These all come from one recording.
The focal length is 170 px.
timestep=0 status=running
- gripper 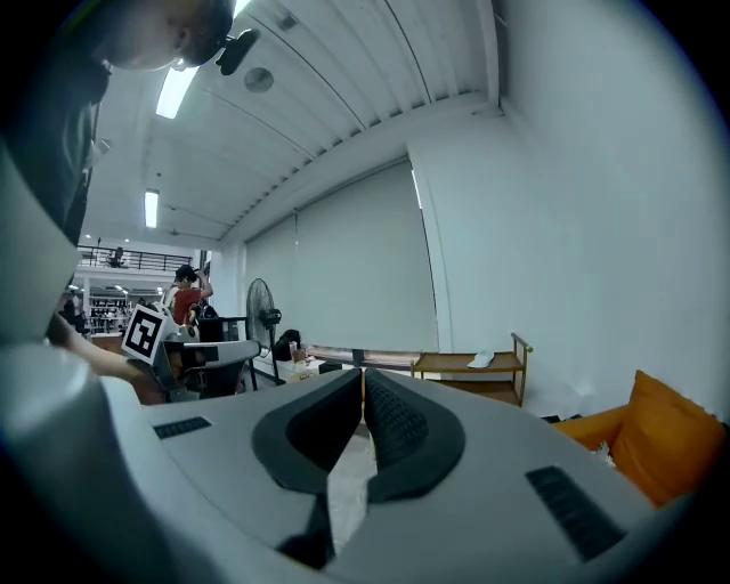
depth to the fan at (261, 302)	5.0 feet.
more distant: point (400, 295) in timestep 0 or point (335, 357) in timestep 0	Point (335, 357) in timestep 0.
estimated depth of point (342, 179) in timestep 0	6.1 feet.
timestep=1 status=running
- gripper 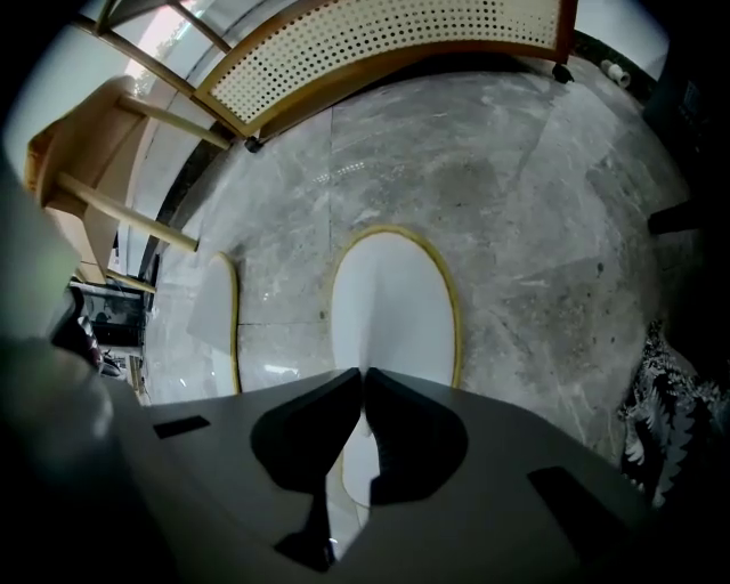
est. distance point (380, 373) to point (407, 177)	0.6 feet.
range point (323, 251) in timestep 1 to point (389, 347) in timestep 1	0.4 feet.
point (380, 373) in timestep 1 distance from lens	0.3 feet.
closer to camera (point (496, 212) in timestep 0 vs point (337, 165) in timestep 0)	Point (496, 212) in timestep 0.
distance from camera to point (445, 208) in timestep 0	3.9 feet.
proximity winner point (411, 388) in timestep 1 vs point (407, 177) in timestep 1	Point (411, 388) in timestep 1.
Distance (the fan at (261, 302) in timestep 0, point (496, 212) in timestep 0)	7.0 feet.
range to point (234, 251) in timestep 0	9.8 feet.
